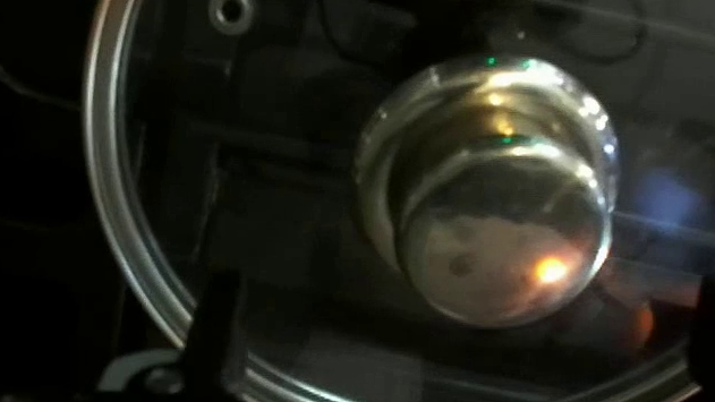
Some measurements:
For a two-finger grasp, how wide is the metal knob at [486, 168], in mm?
about 56 millimetres

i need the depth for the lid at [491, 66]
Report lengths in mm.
about 179 millimetres

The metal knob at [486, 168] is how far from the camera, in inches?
about 6.5 inches

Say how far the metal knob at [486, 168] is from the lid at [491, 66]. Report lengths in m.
about 0.027 metres

